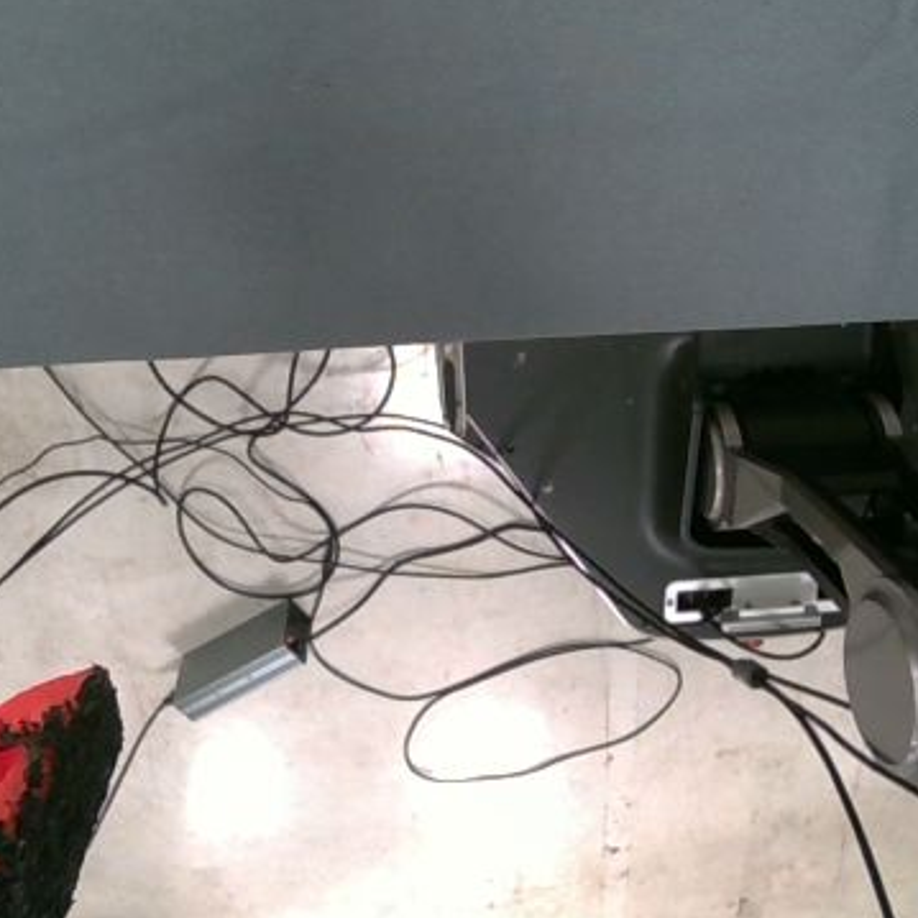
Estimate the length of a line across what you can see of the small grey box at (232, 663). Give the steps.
Physical size ~ 21.3 cm
Opposite edges: (175, 694), (308, 623)
Size in pixels = sqrt((308 - 175)**2 + (694 - 623)**2) = 151 px
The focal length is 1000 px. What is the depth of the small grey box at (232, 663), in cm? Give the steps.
Depth = focal length * physical size / size in pixels = 1000 * 21.3 / 151 = 141.1 cm
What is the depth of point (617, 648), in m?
1.48
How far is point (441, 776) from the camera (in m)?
1.63
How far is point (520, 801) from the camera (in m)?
1.68
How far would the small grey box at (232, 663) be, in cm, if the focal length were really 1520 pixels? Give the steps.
Depth = focal length * physical size / size in pixels = 1520 * 21.3 / 151 = 214.4 cm
